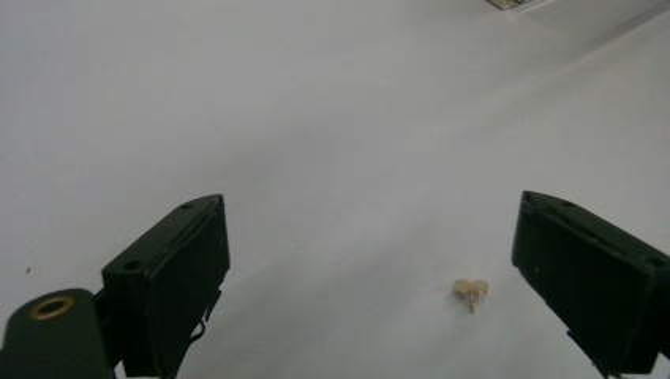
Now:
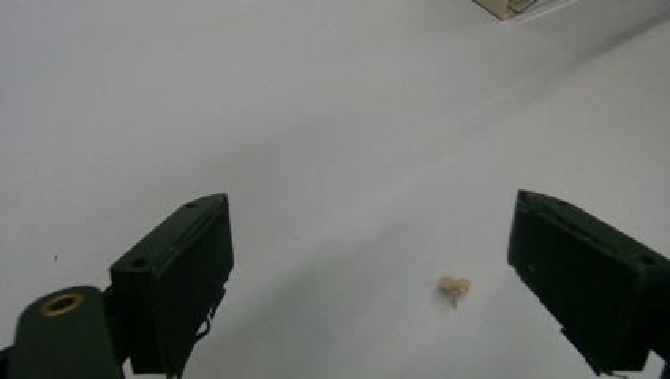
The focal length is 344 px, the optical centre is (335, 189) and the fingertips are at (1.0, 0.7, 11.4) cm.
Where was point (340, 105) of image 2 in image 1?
[340, 101]
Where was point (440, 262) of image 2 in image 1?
[454, 264]
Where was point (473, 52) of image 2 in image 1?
[476, 44]
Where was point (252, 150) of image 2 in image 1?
[249, 149]
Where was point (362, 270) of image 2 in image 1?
[369, 274]
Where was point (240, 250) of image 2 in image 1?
[237, 252]
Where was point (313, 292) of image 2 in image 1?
[315, 299]
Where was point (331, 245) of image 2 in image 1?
[333, 248]
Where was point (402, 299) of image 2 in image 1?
[414, 304]
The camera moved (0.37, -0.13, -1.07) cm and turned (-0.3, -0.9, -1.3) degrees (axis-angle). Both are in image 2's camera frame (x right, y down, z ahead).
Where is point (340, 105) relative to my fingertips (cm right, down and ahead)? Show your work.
Same point in image 1: (340, 101)
Lens distortion: small
With the camera's turn undone = (340, 101) rotated by (0.3, 0.9, 1.3) degrees = (347, 99)
Disparity in x = 347 - 340 = 7 px, too small to triangulate
Depth by eye ≈ 19.4 cm
Right of the camera = (x - centre x) · depth / focal length = (340 - 335) · 19.4 / 344 = 0.3 cm
Down from the camera = (y - centre y) · depth / focal length = (105 - 189) · 19.4 / 344 = -4.7 cm
From the fingertips = (right, down, depth) - fingertips = (0.3, -4.7, 19.4) - (1.0, 0.7, 11.4) = (-0.7, -5.4, 8.0) cm
Between the fingers? no
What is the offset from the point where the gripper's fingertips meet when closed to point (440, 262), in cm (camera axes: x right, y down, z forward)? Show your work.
Same point in image 1: (454, 264)
Lens distortion: small
With the camera's turn undone = (454, 264) rotated by (0.3, 0.9, 1.3) degrees = (458, 265)
Disparity in x = 458 - 440 = 18 px
Pixels from centre = 458 - 335 = 123 px
Depth = (focal length · move right - pixels from centre · move ahead) / disparity = (344 · 0.37 - 123 · (-1.07)) / 18 = (127.28 - (-131.61)) / 18 = 258.89 / 18 = 14.4 cm
Right of the camera = (x - centre x) · depth / focal length = (440 - 335) · 14.4 / 344 = 4.4 cm
Down from the camera = (y - centre y) · depth / focal length = (262 - 189) · 14.4 / 344 = 3.1 cm
From the fingertips = (right, down, depth) - fingertips = (4.4, 3.1, 14.4) - (1.0, 0.7, 11.4) = (3.4, 2.4, 3.0) cm
Between the fingers? no
